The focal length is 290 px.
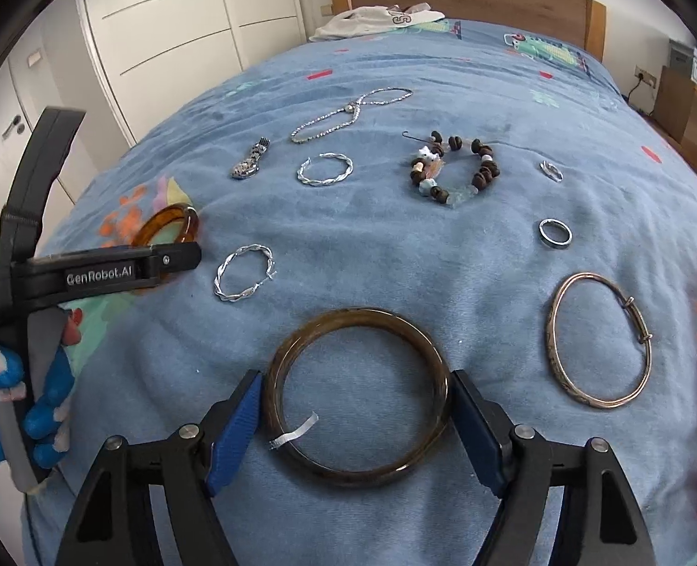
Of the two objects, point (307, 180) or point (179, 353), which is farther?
point (307, 180)

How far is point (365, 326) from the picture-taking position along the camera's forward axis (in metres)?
0.125

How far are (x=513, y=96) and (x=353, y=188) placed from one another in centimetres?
27.0

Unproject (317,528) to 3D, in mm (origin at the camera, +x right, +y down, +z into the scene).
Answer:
(-13, 95, 80)

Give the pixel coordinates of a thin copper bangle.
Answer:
(598, 341)

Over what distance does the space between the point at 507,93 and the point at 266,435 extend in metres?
0.413

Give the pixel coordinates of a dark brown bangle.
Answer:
[359, 478]

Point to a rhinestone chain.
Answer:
(344, 112)

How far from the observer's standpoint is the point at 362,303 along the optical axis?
13.2 centimetres

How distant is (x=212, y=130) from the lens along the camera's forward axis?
0.303 m

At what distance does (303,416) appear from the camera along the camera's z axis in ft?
0.354

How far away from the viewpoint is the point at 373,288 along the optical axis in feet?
0.444

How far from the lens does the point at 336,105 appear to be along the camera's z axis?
0.266 meters

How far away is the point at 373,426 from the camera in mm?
101

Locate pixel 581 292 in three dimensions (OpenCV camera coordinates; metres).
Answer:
(0.116, 0.003, 0.108)

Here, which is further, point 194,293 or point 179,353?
point 194,293

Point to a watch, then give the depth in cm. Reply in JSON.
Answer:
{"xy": [250, 164], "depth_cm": 22.4}

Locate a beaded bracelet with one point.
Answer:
(451, 170)

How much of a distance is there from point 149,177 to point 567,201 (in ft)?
1.442

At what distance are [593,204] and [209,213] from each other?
280mm

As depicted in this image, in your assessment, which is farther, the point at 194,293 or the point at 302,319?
the point at 194,293

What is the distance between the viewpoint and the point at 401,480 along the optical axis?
8.7cm
